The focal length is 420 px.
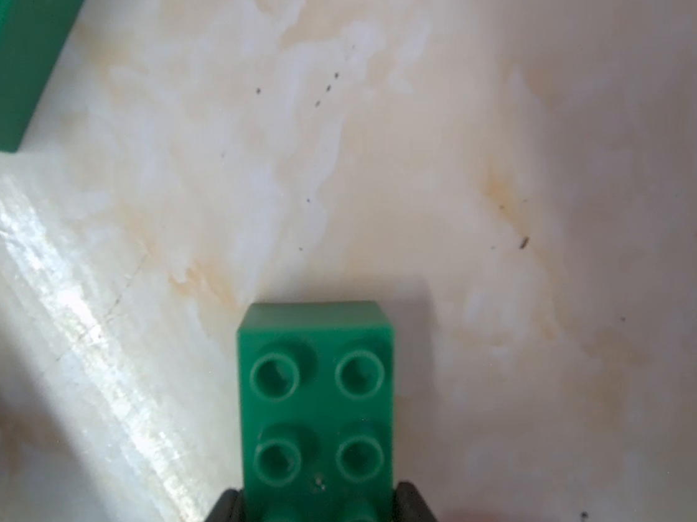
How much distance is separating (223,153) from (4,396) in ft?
0.254

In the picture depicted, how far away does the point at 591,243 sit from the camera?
109 millimetres

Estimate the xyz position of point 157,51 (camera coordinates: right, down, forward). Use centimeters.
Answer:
(-4.3, -4.3, 9.2)

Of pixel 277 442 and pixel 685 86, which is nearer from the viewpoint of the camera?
pixel 277 442

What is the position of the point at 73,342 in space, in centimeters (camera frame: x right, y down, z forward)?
(-6.7, 1.8, 9.6)

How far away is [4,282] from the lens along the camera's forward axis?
9.3 centimetres

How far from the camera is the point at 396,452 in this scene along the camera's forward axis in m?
0.109

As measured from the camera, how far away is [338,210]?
101 millimetres

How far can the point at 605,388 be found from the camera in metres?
0.114

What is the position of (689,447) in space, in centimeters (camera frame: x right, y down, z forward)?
(9.2, 4.7, 11.8)

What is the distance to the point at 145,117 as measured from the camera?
9.3cm

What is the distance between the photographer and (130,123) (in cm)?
9.3

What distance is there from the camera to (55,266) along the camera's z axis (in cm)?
9.4

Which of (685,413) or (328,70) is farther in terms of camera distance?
(685,413)

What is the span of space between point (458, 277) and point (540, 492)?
0.199 ft

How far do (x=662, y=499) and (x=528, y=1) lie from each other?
0.415 feet

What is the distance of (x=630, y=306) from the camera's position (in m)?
0.112

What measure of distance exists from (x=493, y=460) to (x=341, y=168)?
0.267ft

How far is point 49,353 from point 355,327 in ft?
0.246
